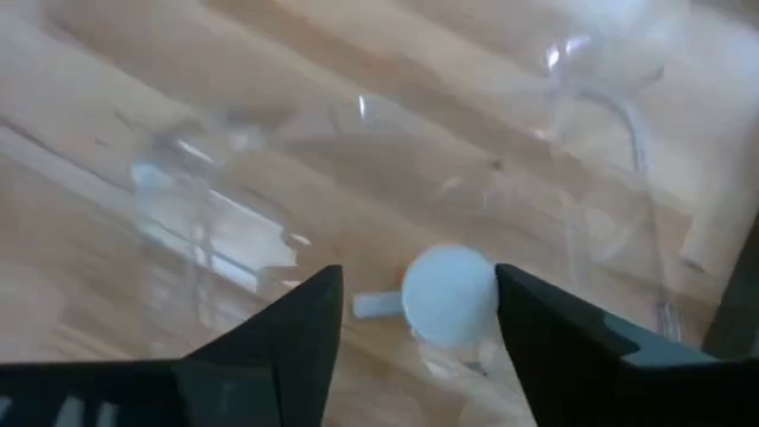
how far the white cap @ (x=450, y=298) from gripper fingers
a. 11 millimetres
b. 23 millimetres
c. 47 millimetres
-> a. 11 millimetres
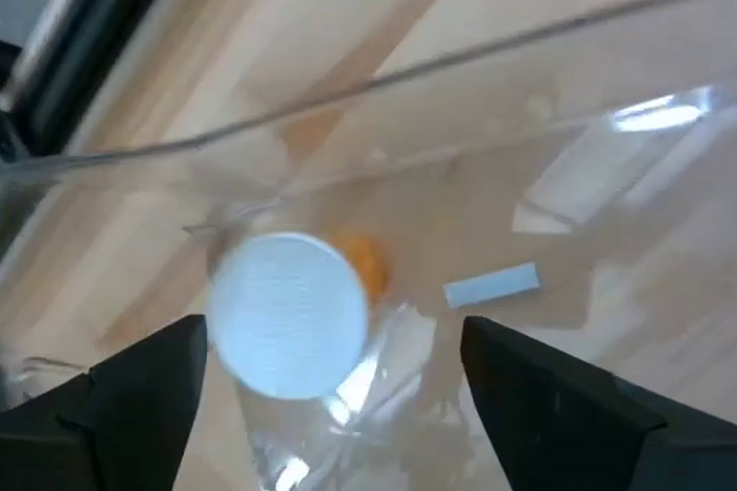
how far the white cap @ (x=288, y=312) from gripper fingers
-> 18 millimetres
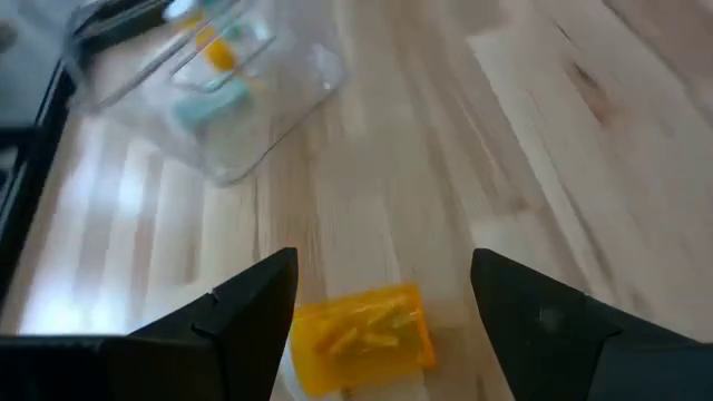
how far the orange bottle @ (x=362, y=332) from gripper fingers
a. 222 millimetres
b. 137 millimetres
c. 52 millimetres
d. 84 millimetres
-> d. 84 millimetres
